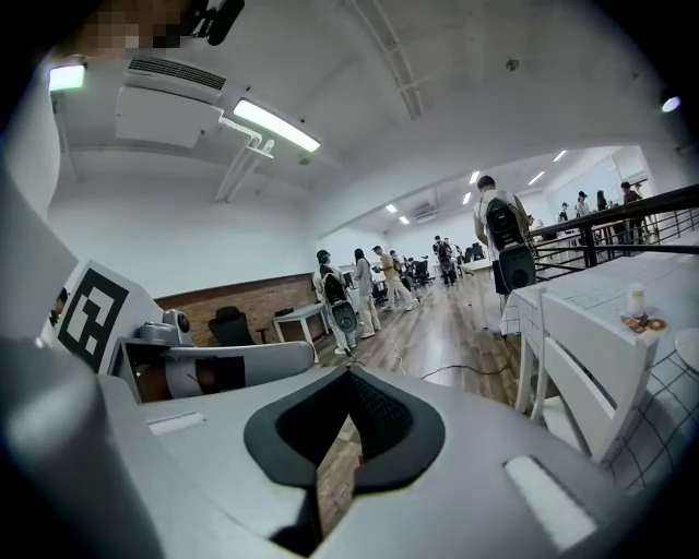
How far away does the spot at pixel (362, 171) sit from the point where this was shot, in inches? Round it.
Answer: 106 inches.
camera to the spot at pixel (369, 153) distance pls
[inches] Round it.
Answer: 99 inches.
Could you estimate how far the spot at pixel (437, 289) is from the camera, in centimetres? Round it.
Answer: 445 centimetres.
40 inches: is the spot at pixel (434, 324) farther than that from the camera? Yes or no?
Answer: Yes.
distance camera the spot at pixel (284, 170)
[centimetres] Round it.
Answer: 244 centimetres.
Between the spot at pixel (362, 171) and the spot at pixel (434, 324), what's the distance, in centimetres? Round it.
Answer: 290 centimetres.
